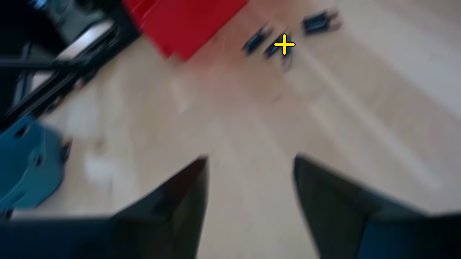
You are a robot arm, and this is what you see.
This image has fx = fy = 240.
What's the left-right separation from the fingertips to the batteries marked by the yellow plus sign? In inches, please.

2.3 to the right

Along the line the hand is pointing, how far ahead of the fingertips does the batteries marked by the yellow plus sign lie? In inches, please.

8.9

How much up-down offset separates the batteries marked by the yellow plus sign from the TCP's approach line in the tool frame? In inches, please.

2.0 up

